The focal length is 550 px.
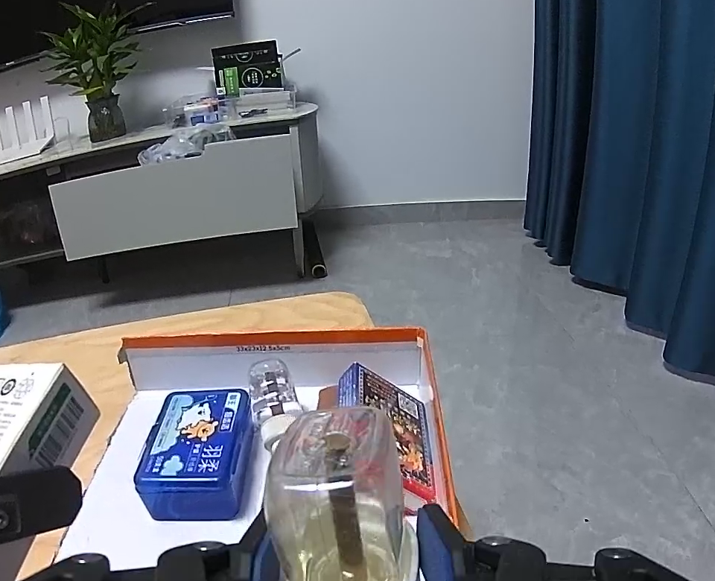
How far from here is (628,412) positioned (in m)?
0.96

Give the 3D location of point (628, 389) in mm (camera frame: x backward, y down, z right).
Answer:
(-1024, 184, 558)

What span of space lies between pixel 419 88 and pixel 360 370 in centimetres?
151.5

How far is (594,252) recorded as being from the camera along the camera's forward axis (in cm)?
139.6

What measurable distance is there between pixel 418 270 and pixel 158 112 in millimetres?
947

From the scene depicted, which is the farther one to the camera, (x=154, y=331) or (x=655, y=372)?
(x=655, y=372)

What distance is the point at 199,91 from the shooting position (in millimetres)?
1609

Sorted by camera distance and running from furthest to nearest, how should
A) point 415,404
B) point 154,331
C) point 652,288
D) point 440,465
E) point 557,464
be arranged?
point 652,288
point 557,464
point 154,331
point 415,404
point 440,465

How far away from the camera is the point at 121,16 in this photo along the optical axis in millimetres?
1382

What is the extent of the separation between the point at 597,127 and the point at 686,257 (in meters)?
0.40

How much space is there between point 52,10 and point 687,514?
6.502ft

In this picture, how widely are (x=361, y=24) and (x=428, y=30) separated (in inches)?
8.05

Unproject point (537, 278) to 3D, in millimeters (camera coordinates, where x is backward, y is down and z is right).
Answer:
(-1497, -45, 501)

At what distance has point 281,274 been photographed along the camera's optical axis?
1552 millimetres

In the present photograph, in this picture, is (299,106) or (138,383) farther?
(299,106)

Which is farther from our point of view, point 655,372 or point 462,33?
point 462,33

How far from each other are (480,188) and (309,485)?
6.089 ft

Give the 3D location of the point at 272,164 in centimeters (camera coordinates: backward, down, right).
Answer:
(-127.6, -30.2, -19.6)

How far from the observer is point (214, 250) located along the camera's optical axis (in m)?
1.74

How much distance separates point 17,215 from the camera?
4.487 ft

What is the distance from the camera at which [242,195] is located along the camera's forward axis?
1298mm

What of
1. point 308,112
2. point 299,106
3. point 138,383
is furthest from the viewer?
point 299,106

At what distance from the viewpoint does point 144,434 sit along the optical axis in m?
0.36
